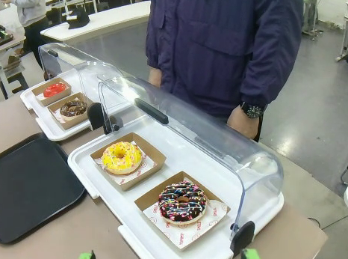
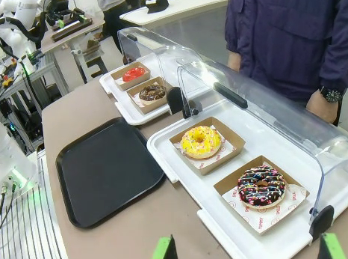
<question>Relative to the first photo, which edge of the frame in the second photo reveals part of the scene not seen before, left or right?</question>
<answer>Left</answer>
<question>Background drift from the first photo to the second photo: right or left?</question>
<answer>Right</answer>
